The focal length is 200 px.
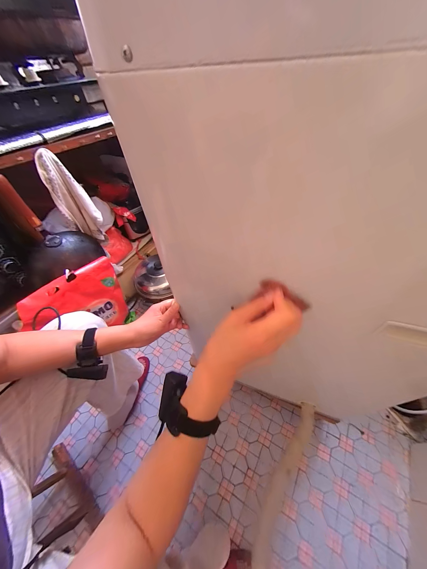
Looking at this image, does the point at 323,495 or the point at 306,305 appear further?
the point at 323,495

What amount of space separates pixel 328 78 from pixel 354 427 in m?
0.950

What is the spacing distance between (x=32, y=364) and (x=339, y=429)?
91.5cm

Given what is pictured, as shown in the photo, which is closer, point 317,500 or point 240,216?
point 240,216

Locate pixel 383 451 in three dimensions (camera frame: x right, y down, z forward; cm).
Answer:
(55.5, 54.3, 65.2)

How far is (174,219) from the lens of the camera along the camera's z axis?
466 millimetres

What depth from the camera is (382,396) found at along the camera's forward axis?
434 millimetres

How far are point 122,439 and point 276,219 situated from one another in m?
0.890

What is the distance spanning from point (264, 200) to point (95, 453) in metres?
0.971

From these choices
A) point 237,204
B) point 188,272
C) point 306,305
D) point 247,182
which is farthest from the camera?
point 188,272

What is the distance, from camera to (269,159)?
37.4 centimetres

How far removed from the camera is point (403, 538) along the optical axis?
0.532 meters

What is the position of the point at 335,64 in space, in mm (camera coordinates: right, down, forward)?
(153, -277, 252)

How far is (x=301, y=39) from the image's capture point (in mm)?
215

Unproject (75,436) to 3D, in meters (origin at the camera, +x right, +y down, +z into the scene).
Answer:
(-0.501, 0.551, 0.725)

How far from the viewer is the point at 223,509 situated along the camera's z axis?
593mm

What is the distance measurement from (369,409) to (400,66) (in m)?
0.640

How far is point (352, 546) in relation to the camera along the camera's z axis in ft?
1.751

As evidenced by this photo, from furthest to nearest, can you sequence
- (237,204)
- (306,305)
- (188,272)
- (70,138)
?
1. (70,138)
2. (188,272)
3. (237,204)
4. (306,305)

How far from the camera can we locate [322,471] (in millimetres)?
633

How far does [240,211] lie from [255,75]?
25.2 cm

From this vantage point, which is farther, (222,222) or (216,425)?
(222,222)

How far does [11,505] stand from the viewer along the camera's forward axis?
321 millimetres
